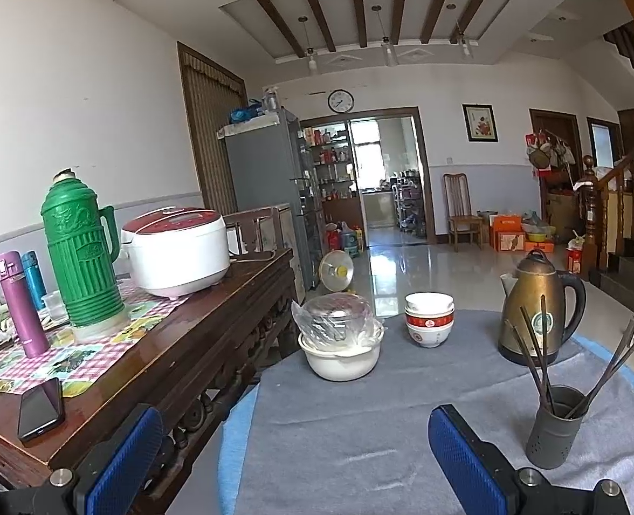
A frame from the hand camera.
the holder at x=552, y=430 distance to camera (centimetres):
31
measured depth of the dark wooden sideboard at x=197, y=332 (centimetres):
53
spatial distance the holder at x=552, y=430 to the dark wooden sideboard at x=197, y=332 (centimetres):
57
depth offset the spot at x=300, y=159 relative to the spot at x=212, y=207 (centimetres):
74
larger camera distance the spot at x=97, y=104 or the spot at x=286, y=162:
spot at x=286, y=162
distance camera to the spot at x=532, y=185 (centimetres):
415
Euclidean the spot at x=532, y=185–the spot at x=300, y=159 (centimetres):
346
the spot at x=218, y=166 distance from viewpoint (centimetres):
292
